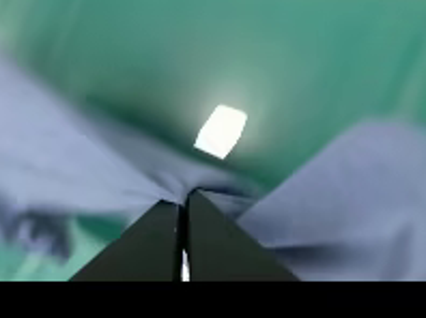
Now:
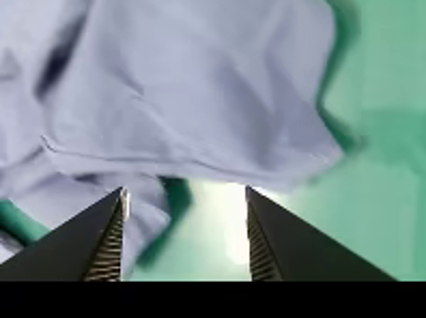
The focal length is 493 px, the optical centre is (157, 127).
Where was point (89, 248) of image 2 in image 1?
on the gripper
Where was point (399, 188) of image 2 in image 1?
out of view
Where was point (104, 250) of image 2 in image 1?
on the gripper
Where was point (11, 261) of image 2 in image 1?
on the gripper
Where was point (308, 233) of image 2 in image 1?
on the gripper
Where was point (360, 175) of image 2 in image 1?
out of view
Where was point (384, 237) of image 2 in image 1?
out of view
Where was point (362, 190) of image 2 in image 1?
out of view
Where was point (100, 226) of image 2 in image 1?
on the gripper
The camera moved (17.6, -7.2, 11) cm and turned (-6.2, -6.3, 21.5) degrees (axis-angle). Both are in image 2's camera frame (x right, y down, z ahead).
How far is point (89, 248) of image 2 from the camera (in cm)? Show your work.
In image 1: it moves with the camera, so can't triangulate
Estimated depth ≈ 12.2 cm
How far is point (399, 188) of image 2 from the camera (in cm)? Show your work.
In image 1: out of view, so can't triangulate
Estimated depth ≈ 28.2 cm
